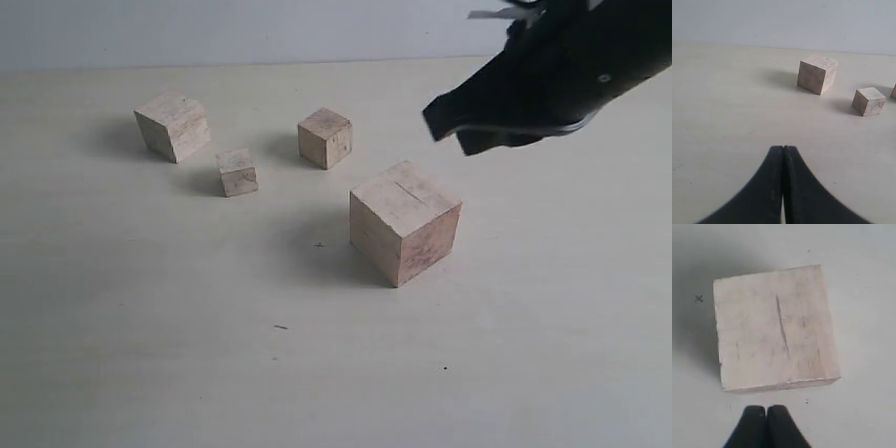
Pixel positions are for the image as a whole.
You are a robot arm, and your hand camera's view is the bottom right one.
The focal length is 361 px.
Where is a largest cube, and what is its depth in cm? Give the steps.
Location: (776, 327)
Endpoints: (718, 338), (831, 322)
Size in the image = sqrt((831 - 718)^2 + (338 - 322)^2) = 114 px
Real size: about 7.6 cm
Depth = focal length * real size / size in the image = 361 * 7.6 / 114 = 24.1 cm
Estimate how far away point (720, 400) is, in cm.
31.6
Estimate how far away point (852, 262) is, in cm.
33.0
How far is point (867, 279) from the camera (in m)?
0.33
